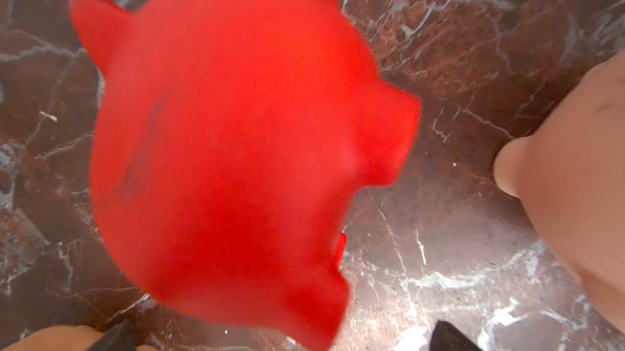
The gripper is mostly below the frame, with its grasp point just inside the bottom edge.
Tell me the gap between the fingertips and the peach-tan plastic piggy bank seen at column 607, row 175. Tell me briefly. Looks like 11.3 centimetres.
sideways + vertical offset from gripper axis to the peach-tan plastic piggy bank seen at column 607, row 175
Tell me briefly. Shift 10.2 centimetres right and 4.5 centimetres up.
